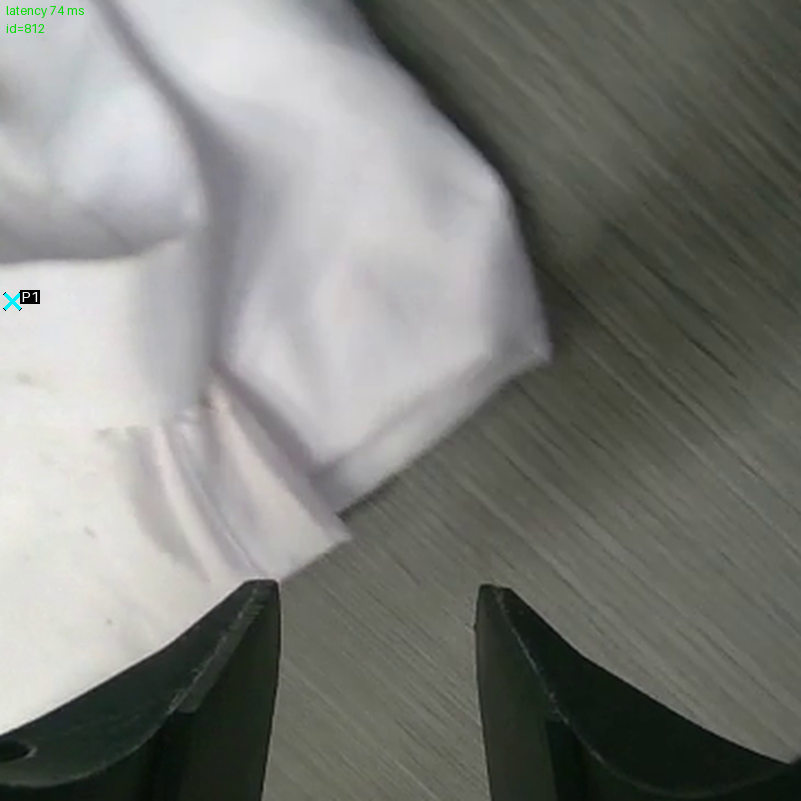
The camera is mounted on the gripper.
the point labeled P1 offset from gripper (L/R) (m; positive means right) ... -0.08
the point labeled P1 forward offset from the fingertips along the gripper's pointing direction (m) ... 0.08
